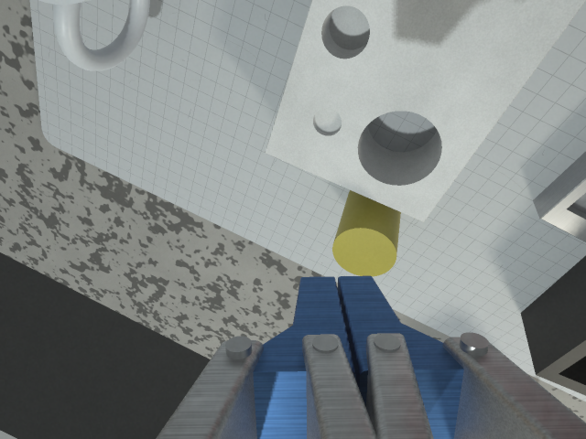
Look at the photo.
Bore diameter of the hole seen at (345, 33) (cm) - 2.2 cm
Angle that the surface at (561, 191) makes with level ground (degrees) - 89 deg
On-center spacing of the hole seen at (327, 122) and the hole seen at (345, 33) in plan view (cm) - 4.3 cm
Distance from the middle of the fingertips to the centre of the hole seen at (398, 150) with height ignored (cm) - 1.6 cm
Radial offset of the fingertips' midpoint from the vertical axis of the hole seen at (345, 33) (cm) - 4.6 cm
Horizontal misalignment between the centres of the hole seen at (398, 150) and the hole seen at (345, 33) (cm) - 6.2 cm
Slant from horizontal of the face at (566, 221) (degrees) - 0 deg
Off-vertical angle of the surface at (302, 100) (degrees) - 90 deg
